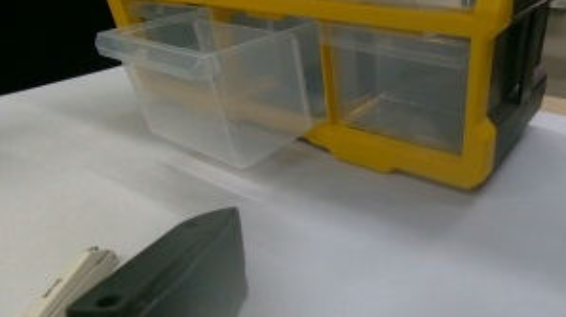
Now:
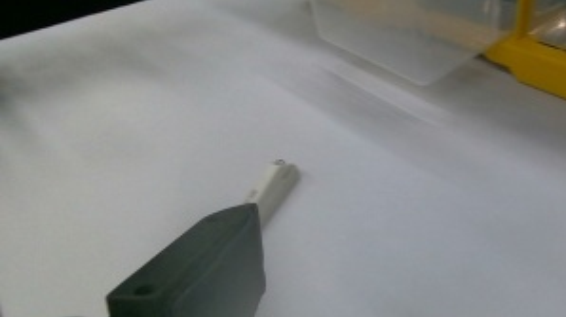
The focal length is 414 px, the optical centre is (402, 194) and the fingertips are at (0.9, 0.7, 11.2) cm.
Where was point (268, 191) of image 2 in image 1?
[74, 278]
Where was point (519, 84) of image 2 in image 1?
[337, 161]
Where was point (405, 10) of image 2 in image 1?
[226, 103]
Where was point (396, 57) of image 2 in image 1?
[218, 145]
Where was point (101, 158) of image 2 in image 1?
out of view
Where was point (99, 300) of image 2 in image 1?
out of view
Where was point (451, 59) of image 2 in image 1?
[272, 144]
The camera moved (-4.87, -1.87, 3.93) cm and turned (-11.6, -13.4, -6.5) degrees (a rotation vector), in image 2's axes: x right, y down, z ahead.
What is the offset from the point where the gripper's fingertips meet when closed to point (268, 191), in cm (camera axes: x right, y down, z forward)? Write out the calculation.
In image 1: (74, 278)
Lens distortion: small
Without the rotation = (74, 278) rotated by (11.6, 13.4, 6.5) degrees = (210, 160)
Parallax in x = 210 - 268 = -58 px
Pixels from centre = 210 - 402 = -192 px
Depth = (focal length * move right - pixels from centre * move ahead) / parallax = (414 * (-4.87) - (-192) * 3.93) / (-58) = (-2016.18 - (-754.56)) / (-58) = -1261.62 / (-58) = 21.8 cm
Right of the camera = (x - centre x) * depth / focal length = (268 - 402) * 21.8 / 414 = -7.1 cm
Down from the camera = (y - centre y) * depth / focal length = (191 - 194) * 21.8 / 414 = -0.2 cm
From the fingertips = (right, down, depth) - fingertips = (-7.1, -0.2, 21.8) - (0.9, 0.7, 11.2) = (-8.0, -0.9, 10.6) cm
Between the fingers? no
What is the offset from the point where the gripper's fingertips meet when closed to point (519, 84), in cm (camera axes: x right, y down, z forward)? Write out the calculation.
In image 1: (337, 161)
Lens distortion: small
Without the rotation = (337, 161) rotated by (11.6, 13.4, 6.5) degrees = (443, 73)
Parallax in x = 443 - 519 = -76 px
Pixels from centre = 443 - 402 = 41 px
Depth = (focal length * move right - pixels from centre * move ahead) / parallax = (414 * (-4.87) - 41 * 3.93) / (-76) = (-2016.18 - 161.13) / (-76) = -2177.31 / (-76) = 28.6 cm
Right of the camera = (x - centre x) * depth / focal length = (519 - 402) * 28.6 / 414 = 8.1 cm
Down from the camera = (y - centre y) * depth / focal length = (84 - 194) * 28.6 / 414 = -7.6 cm
From the fingertips = (right, down, depth) - fingertips = (8.1, -7.6, 28.6) - (0.9, 0.7, 11.2) = (7.2, -8.3, 17.4) cm
Between the fingers? no
